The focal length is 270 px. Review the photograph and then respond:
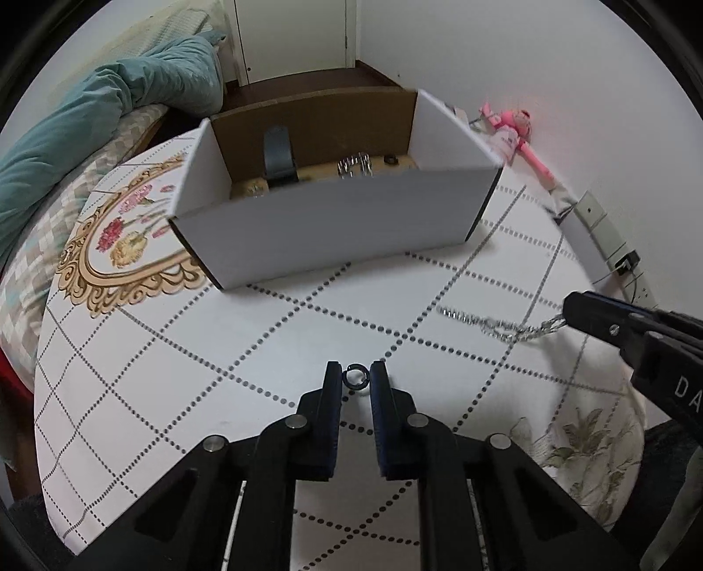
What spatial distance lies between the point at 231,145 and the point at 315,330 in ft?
0.535

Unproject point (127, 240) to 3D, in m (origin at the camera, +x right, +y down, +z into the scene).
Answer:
(-0.216, -0.056, 0.186)

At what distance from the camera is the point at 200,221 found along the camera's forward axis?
0.107 m

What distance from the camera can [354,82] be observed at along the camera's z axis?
1355 mm

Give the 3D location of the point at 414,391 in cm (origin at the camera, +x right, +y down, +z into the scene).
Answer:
(3.2, 5.0, 13.6)

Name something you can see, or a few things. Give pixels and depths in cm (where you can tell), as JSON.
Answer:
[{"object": "chain", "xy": [497, 323]}, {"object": "silver bracelet", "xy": [355, 166]}, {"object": "table", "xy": [176, 352], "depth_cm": 14.2}, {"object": "dark strap", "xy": [278, 154], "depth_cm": 15.0}, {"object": "ring", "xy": [355, 377]}]

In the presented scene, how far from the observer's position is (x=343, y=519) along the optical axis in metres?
0.104

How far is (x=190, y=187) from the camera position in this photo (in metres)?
0.119

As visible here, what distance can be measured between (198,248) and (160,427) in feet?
0.365

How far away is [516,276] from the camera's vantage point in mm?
170

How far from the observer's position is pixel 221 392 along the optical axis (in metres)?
0.133

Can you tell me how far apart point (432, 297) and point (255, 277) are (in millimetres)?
109

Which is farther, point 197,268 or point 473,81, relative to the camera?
point 473,81

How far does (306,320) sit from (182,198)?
98 millimetres

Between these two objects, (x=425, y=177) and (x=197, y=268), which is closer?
(x=425, y=177)

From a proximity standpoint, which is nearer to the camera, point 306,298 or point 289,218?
point 289,218

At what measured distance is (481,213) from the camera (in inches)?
6.08

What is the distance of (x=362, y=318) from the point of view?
0.155 meters
